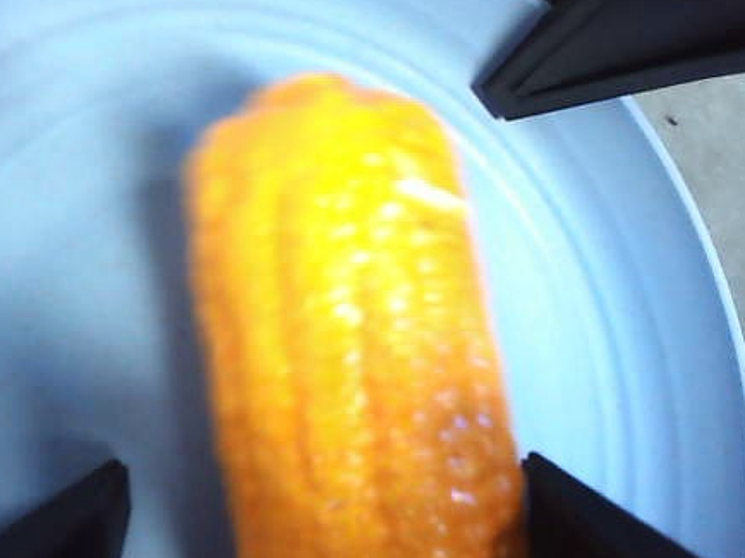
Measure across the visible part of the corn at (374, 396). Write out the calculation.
Actual span ≈ 4.4 cm
Opposite edges: (214, 421), (500, 377)
Span in the image = √((500 − 214)² + (421 − 377)²) = 289 px
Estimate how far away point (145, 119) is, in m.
0.15
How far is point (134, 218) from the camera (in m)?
0.15
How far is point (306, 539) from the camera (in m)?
0.10
